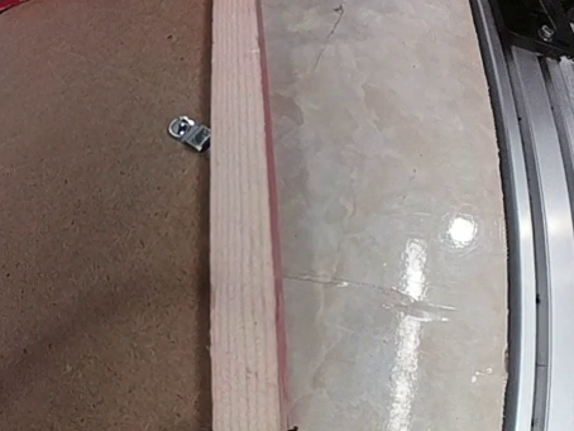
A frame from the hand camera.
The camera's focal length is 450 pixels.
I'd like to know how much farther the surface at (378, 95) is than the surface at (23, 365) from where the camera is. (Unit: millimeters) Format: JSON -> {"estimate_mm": 126}
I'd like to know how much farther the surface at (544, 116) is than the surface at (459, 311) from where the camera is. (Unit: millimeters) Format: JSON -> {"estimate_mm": 57}
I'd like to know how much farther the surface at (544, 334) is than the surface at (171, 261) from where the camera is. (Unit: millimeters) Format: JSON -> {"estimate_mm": 68}
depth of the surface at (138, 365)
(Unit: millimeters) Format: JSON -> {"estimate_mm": 111}
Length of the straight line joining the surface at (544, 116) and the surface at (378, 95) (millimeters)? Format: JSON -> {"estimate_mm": 113}
